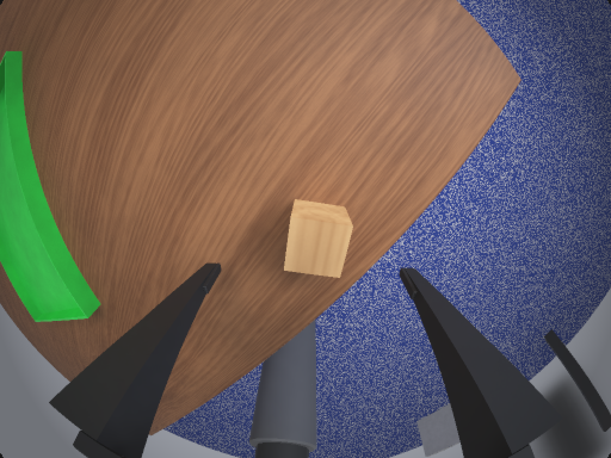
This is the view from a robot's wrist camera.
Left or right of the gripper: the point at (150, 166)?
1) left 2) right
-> 1
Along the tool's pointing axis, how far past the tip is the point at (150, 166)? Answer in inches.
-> 0.5 inches.
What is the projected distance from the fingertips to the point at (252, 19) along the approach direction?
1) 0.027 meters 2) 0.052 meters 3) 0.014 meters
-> 3
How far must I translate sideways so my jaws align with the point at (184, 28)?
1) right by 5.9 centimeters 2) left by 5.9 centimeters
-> 2
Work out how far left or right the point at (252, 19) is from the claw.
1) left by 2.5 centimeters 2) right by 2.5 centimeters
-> 1
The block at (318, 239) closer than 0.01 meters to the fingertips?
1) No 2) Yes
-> 1
